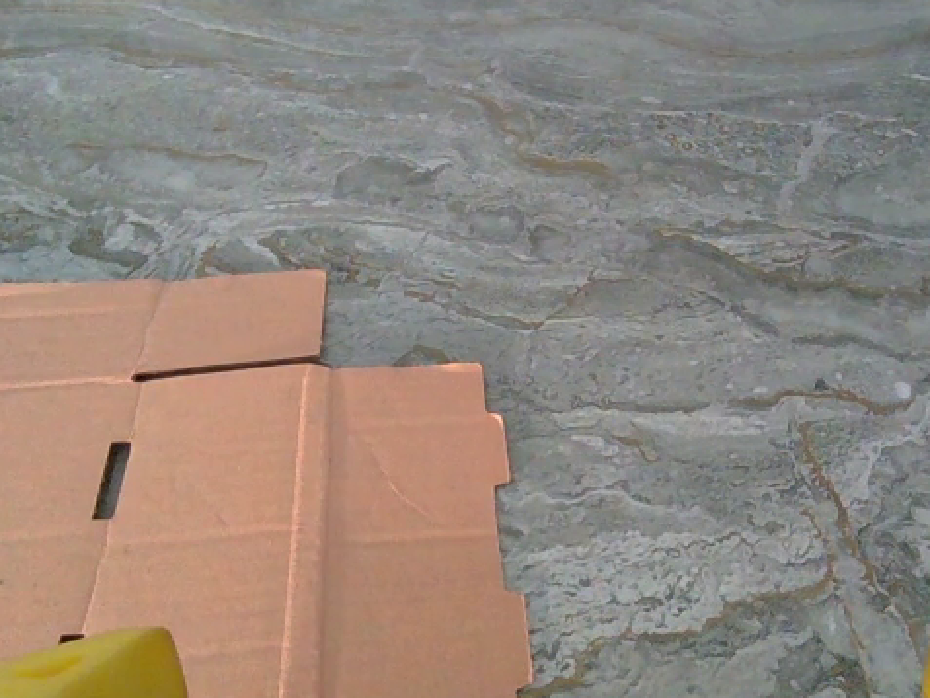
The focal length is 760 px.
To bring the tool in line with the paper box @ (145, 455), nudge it left.
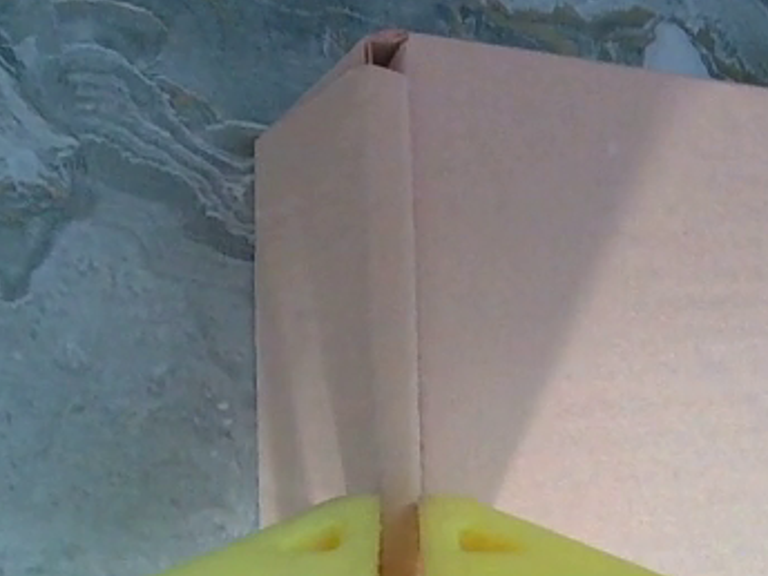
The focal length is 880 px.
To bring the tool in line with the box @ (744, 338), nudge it right.
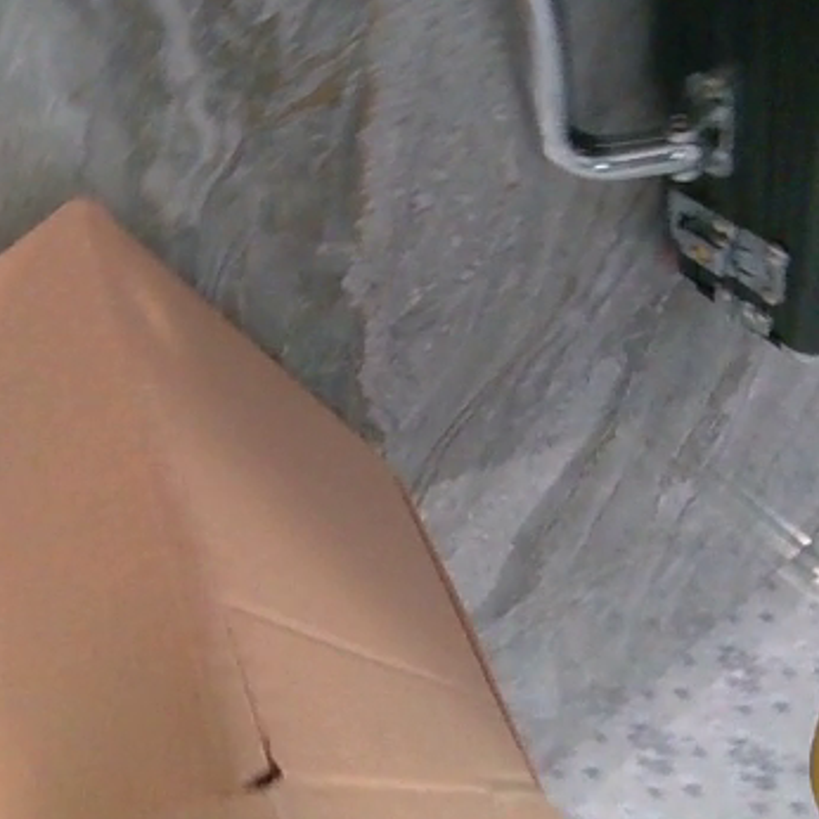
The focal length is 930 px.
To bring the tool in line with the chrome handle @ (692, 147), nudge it right.
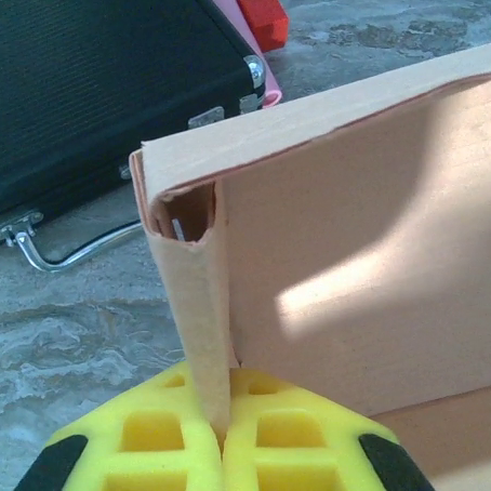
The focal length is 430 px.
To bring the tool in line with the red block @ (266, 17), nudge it right.
